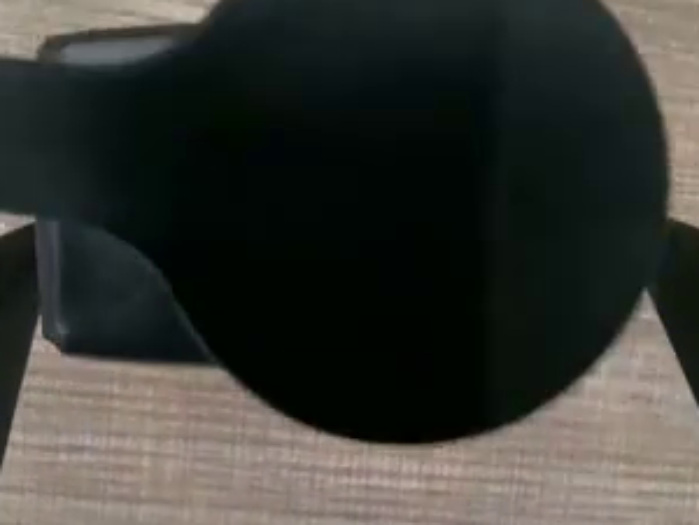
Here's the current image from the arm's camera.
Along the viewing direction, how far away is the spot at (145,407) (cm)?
About 17.8 cm

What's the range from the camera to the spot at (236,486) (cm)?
About 18.2 cm

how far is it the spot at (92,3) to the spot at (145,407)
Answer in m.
About 0.095 m

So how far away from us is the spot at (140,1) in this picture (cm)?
About 17.4 cm

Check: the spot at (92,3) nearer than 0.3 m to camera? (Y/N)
Y

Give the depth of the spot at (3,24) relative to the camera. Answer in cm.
About 16.8 cm

